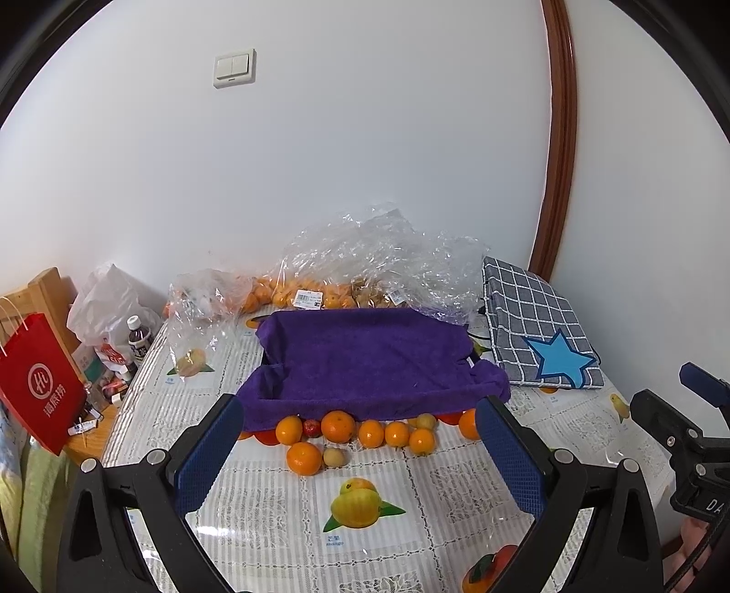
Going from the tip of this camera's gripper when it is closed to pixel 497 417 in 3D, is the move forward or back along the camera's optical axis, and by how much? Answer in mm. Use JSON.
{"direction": "back", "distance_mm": 39}

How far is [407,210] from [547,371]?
44.7 cm

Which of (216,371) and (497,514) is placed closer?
(497,514)

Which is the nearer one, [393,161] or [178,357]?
[178,357]

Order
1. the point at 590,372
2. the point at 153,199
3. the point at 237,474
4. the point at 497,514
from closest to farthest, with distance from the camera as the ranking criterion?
the point at 497,514 → the point at 237,474 → the point at 590,372 → the point at 153,199

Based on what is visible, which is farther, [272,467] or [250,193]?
[250,193]

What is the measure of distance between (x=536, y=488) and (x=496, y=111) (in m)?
0.743

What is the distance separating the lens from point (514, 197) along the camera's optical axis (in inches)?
24.08

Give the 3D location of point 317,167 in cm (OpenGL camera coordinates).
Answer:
(-8.9, 31.2, -52.2)

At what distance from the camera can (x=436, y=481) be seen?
0.277m

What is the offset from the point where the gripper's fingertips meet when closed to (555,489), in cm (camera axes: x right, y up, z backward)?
(5.2, -1.1, 8.0)

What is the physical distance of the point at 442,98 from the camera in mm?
462

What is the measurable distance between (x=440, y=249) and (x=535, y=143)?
48.5 cm

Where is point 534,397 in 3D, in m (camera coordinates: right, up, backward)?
(0.281, -0.130, -0.376)

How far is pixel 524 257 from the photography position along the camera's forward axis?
714mm

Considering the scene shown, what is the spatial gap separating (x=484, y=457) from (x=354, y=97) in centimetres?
66.8

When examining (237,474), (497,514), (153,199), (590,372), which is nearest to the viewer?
(497,514)

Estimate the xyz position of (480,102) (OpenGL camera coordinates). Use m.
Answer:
(0.282, 0.501, -0.468)

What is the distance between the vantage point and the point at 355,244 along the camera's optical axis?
0.579 m

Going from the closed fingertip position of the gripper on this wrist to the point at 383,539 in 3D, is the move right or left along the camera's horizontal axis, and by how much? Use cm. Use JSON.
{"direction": "right", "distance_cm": 2.3}

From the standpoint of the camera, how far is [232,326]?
1.583 feet

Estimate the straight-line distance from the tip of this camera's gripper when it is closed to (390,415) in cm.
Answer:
24.1

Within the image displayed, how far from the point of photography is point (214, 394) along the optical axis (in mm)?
364

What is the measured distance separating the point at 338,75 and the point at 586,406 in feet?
2.570

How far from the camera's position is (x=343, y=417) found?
32.1 centimetres

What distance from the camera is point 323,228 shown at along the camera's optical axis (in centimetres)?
54.5

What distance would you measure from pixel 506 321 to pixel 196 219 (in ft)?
2.267
